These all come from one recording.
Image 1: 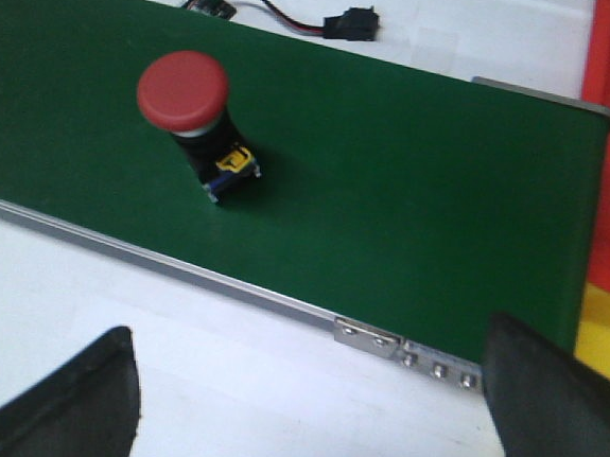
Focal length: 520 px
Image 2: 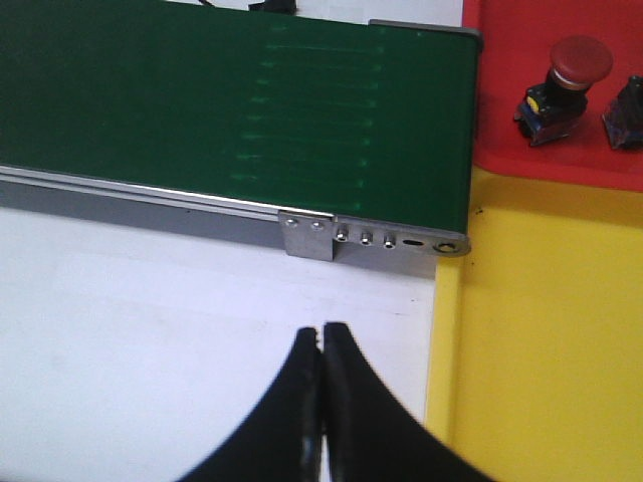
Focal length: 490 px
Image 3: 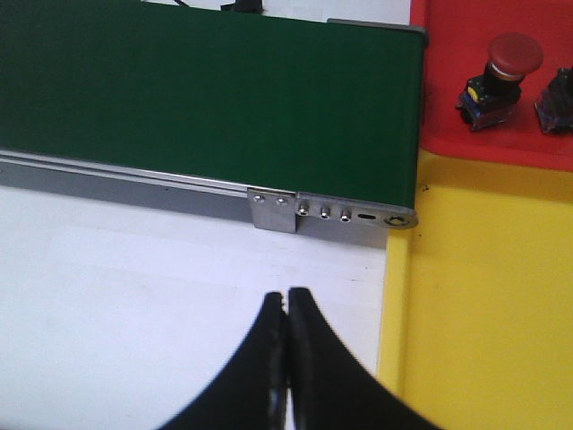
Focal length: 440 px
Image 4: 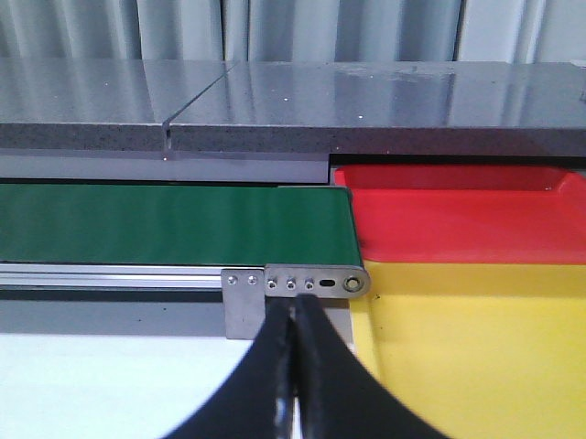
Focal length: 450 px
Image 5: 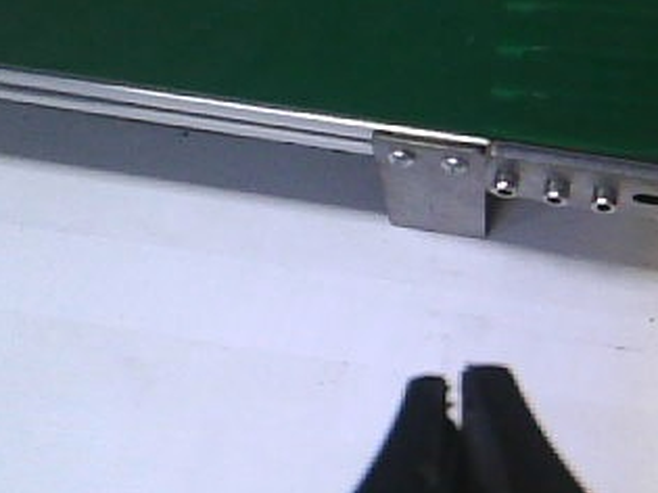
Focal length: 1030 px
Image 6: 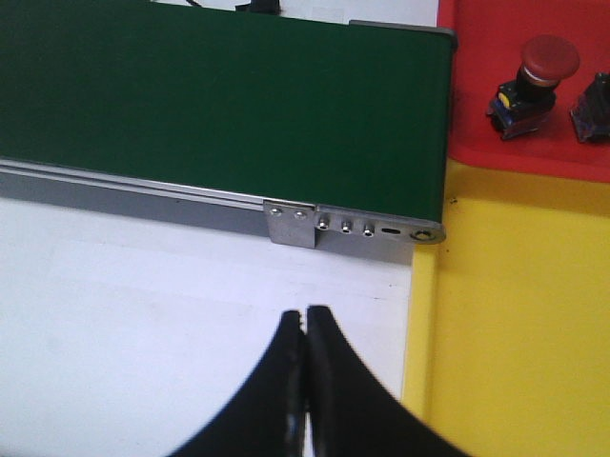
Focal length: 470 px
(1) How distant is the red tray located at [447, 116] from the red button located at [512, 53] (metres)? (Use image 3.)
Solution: ~0.079 metres
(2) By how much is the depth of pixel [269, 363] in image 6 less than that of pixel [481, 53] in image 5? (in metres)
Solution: 0.204 metres
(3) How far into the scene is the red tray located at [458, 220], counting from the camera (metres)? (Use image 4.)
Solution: ~0.549 metres
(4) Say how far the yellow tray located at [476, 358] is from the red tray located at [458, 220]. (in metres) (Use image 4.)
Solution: ~0.233 metres
